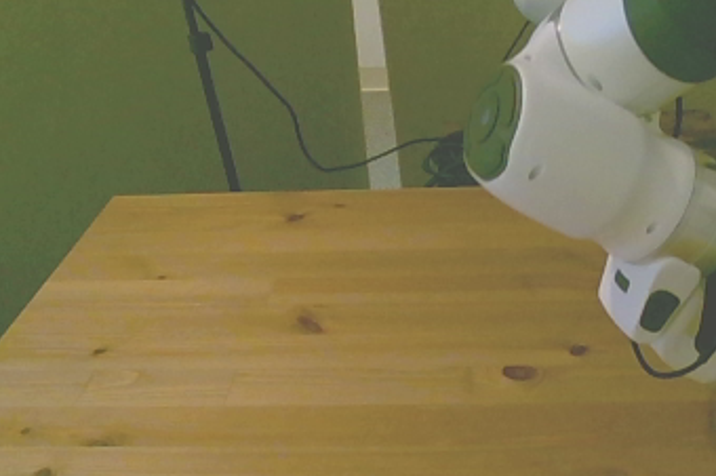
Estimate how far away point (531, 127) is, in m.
0.461
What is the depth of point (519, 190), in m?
0.481
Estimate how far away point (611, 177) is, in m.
0.478
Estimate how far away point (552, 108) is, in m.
0.465
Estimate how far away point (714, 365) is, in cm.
58.9
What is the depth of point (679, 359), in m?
0.575
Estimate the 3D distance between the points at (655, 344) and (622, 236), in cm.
9.4
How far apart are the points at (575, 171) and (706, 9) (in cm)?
11.2
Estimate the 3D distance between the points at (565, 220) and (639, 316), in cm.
9.3
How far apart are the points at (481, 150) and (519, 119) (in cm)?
3.4
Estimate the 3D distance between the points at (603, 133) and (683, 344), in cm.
18.1
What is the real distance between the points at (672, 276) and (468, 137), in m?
0.158
